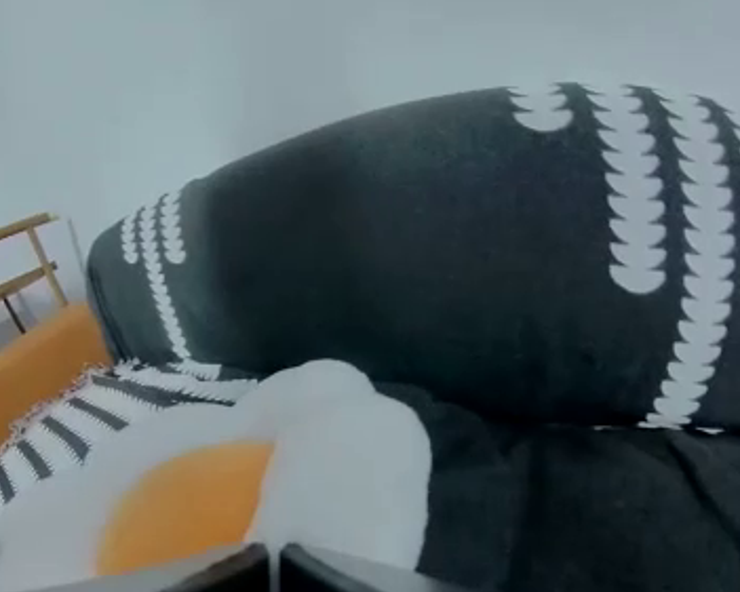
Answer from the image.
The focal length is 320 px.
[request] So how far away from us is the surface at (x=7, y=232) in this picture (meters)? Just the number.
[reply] 0.428
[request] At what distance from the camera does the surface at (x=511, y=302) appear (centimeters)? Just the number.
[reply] 27.2
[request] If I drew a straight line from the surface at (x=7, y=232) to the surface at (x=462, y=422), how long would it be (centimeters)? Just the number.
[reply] 89.2
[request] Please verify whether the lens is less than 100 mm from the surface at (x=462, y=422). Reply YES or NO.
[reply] NO
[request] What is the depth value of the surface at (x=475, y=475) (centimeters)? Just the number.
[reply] 23.1
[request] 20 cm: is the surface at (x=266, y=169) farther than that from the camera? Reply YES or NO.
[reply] YES
